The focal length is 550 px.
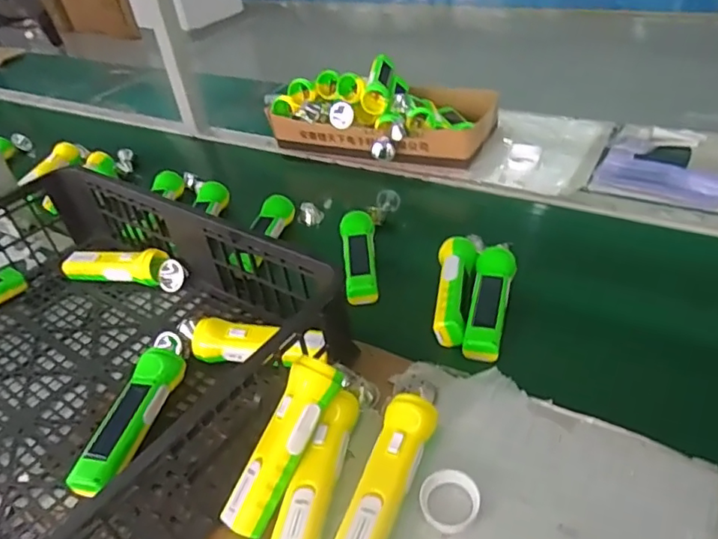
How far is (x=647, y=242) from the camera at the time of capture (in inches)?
47.29

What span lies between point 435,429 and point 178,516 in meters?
0.255

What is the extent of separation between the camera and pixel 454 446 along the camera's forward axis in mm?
531

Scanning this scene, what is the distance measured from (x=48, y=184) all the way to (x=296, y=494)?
0.605 m

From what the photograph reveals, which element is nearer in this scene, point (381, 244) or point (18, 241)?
point (18, 241)

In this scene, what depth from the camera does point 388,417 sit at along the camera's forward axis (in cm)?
52.6

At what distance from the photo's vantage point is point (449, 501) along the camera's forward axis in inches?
19.08

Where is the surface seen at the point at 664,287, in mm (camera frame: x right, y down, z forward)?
(663, 40, 1174)

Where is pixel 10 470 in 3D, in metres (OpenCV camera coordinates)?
(-0.350, 0.202, 0.561)

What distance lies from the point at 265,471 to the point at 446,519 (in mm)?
164

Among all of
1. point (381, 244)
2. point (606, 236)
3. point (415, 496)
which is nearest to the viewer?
point (415, 496)

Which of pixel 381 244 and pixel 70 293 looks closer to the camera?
pixel 70 293

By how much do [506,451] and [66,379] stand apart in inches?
19.98

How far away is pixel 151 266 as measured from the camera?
2.473ft

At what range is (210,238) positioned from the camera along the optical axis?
2.279 ft

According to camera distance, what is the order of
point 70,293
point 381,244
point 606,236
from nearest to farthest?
point 70,293
point 381,244
point 606,236

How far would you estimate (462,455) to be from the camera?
522 millimetres

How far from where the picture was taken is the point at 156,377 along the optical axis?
23.37 inches

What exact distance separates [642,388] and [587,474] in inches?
33.58

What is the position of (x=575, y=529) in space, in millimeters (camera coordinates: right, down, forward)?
(183, 220, 457)

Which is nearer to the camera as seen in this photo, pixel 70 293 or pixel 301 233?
pixel 70 293

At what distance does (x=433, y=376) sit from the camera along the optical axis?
60.1 cm

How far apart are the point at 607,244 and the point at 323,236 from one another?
75.0 centimetres
